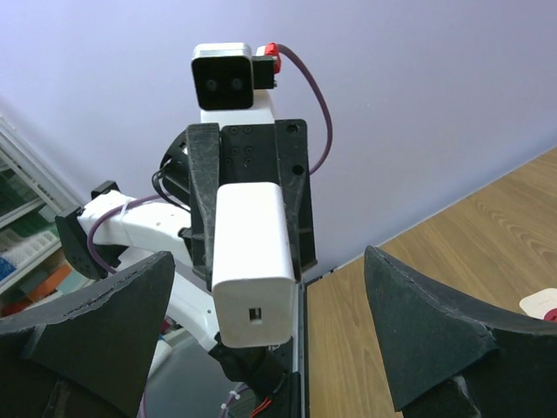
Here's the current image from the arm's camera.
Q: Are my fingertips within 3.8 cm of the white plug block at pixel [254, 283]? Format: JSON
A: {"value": true}
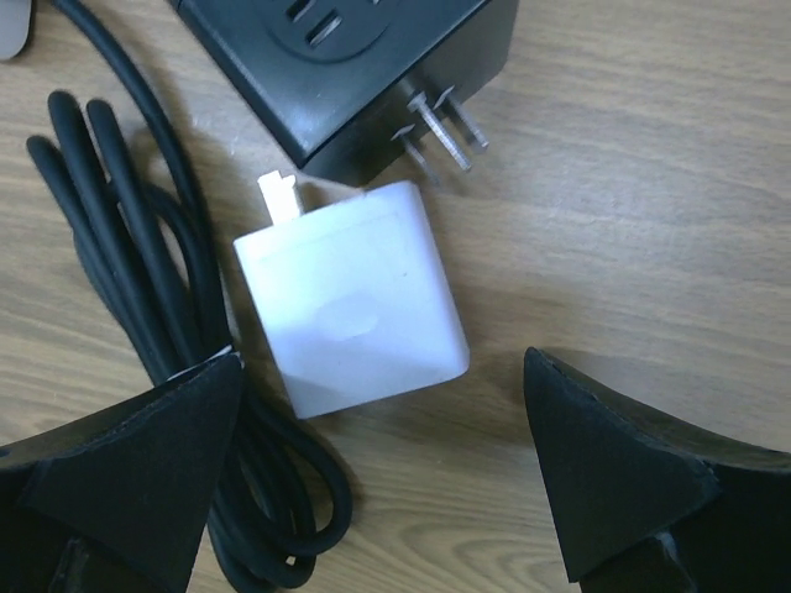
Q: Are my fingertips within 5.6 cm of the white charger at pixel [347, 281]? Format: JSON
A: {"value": true}
